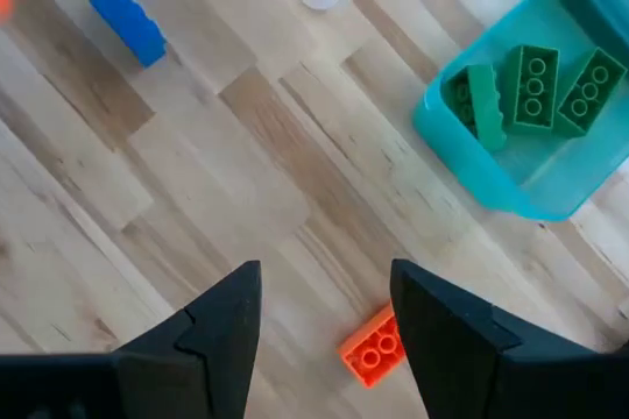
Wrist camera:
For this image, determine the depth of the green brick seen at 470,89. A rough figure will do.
11 in
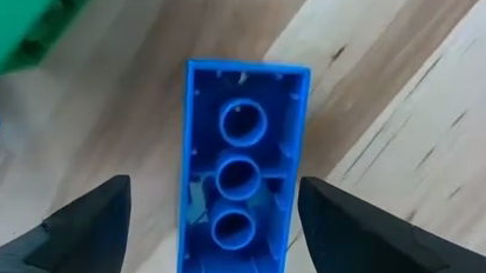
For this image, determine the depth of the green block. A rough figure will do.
3 in
